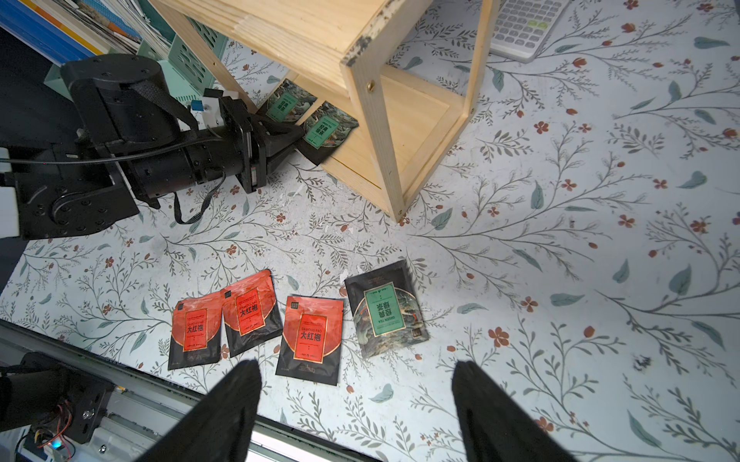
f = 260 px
[request] What's the range from the camera to the spot at pixel (518, 268)?
[reply] Roughly 291 mm.
[request] camera distance: the spot at pixel (53, 170) less than the spot at pixel (495, 110)? Yes or no?
[reply] Yes.
[request] Relative to the spot at pixel (554, 353), how far back does the spot at pixel (557, 184) sit?
[reply] Roughly 48 mm.
[request] Can you tell if the spot at pixel (619, 403) is closer to the camera than the spot at pixel (262, 297)? Yes or no?
[reply] Yes.
